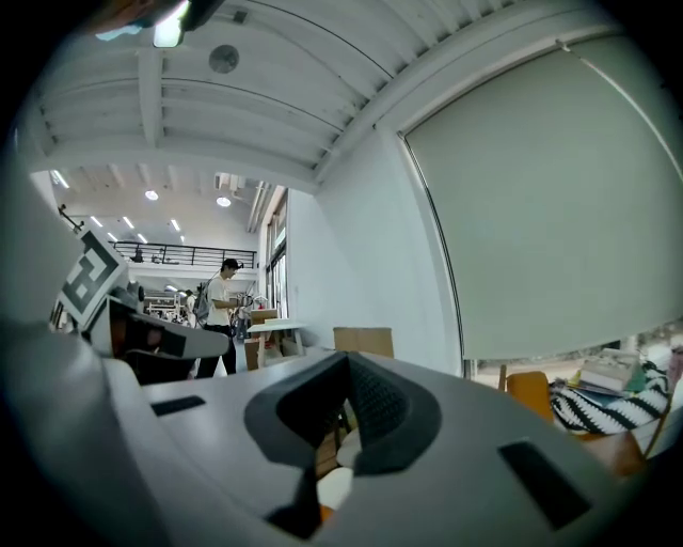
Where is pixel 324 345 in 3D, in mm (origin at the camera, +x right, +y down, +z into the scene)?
(-229, 743, 1590)

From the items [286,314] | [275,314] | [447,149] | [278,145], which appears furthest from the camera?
[286,314]

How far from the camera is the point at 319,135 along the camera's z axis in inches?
54.45

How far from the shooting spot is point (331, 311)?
1529 mm

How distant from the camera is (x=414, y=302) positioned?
0.874 m

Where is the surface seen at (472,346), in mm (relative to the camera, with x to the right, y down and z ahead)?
(719, 416, 745)

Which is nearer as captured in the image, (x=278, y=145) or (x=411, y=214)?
(x=411, y=214)

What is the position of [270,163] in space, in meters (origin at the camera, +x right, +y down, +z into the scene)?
(-0.844, -1.217, 1.482)

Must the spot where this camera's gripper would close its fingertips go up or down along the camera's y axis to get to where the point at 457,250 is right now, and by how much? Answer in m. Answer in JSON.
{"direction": "up", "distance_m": 0.196}

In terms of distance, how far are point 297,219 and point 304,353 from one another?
191.7 cm

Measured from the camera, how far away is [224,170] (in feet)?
4.212

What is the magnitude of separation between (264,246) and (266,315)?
370.7cm

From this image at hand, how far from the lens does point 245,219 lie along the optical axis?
5.906m

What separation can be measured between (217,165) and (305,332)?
2171 millimetres

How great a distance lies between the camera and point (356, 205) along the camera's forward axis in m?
1.311

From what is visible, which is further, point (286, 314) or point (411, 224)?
point (286, 314)

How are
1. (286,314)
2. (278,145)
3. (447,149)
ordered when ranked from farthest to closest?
(286,314)
(278,145)
(447,149)

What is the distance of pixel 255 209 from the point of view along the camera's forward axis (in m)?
5.065

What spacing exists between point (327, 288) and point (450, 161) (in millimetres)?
1491

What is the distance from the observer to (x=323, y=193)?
70.32 inches

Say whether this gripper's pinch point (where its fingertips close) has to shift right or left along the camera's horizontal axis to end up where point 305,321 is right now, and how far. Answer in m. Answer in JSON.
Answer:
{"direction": "left", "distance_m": 0.518}

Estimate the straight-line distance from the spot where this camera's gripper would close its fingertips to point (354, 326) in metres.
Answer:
1.209

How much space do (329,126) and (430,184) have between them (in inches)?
46.68

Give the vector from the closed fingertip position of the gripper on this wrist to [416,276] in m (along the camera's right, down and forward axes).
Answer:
(0.402, -0.042, 0.766)

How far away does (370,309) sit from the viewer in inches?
44.66

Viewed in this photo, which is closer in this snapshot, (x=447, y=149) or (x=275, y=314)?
(x=447, y=149)

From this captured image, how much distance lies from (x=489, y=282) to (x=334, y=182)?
5.426 ft
